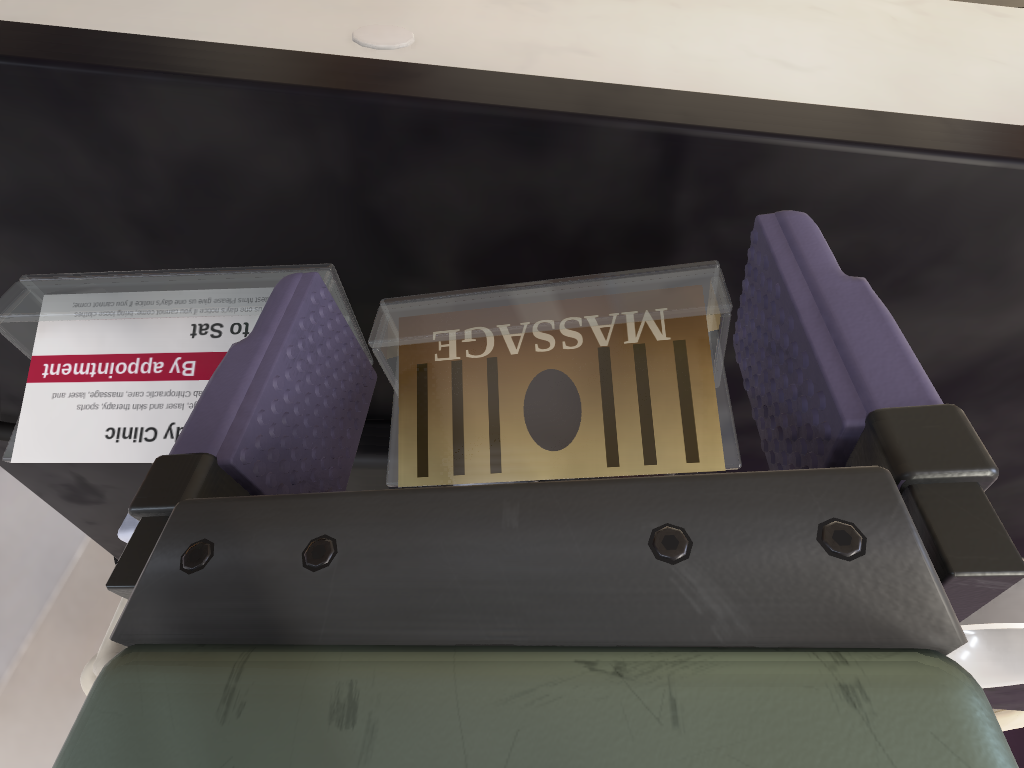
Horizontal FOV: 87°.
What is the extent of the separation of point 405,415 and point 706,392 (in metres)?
0.09

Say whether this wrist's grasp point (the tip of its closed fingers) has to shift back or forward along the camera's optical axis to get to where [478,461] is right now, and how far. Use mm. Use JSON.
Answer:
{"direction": "forward", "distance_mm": 21}

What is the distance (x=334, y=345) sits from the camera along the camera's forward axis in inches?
5.03

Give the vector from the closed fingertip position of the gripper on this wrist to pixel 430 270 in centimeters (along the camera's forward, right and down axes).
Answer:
(2.4, -2.9, -1.4)

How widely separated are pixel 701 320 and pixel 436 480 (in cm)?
8.6

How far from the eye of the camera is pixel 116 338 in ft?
0.52

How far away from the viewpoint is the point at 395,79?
124 millimetres

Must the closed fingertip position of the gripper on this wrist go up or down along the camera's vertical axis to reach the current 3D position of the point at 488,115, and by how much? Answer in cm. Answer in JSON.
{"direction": "up", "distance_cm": 4.2}

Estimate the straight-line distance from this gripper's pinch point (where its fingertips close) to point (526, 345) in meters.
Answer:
0.03

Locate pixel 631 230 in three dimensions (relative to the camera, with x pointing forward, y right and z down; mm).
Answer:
(141, 31, -40)

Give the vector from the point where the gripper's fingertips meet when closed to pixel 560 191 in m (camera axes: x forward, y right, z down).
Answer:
(0.003, 0.007, -0.029)

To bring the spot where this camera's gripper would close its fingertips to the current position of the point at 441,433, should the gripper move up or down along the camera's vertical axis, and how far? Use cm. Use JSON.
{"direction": "down", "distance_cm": 3.2}

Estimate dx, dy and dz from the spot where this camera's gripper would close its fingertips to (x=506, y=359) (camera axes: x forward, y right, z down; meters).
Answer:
(0.025, -0.007, 0.011)

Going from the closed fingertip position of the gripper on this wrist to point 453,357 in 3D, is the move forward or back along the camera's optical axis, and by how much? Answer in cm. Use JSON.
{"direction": "forward", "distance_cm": 2.9}

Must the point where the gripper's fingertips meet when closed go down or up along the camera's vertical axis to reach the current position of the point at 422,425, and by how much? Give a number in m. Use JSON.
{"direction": "down", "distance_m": 0.030}

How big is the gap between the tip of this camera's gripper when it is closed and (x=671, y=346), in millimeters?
43

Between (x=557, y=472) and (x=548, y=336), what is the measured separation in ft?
0.13

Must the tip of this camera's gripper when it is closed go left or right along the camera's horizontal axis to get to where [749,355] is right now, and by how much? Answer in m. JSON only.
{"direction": "right", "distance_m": 0.047}

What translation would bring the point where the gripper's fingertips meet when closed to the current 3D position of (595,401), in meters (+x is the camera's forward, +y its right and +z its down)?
(0.018, 0.018, 0.023)

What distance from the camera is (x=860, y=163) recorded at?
0.12 m
